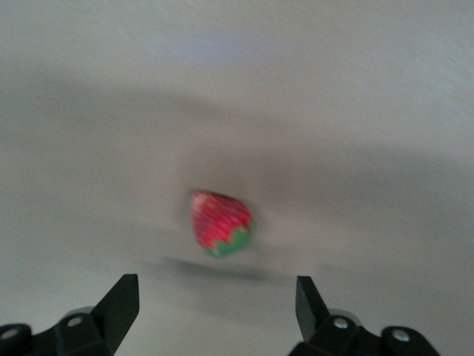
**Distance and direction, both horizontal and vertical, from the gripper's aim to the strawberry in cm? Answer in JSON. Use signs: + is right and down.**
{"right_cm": 0.3, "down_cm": -4.1}

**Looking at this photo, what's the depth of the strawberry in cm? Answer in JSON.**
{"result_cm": 13.8}

